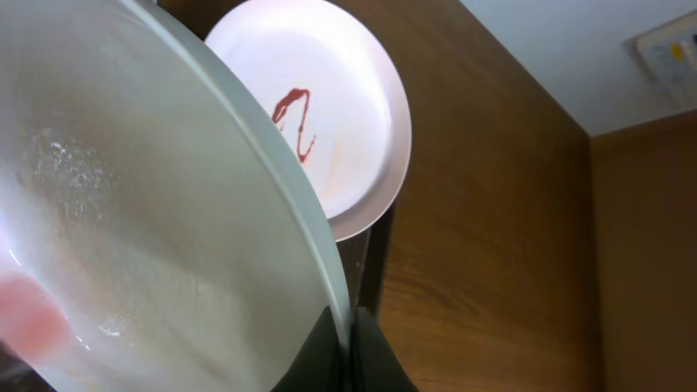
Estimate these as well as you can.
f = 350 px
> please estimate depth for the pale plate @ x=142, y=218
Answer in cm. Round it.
13 centimeters.
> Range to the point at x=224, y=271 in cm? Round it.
12 centimeters.
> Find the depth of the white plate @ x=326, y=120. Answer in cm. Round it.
30 centimeters.
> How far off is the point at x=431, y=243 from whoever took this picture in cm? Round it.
37 centimeters.
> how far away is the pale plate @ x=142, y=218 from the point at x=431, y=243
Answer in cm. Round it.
30 centimeters.
